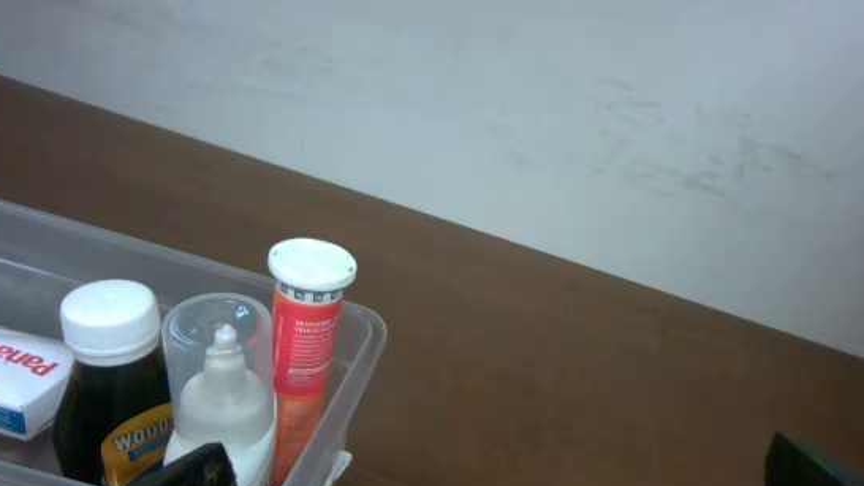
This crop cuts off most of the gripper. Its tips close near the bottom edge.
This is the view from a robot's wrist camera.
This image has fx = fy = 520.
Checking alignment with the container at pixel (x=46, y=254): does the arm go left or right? Left
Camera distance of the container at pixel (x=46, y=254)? About 0.26 m
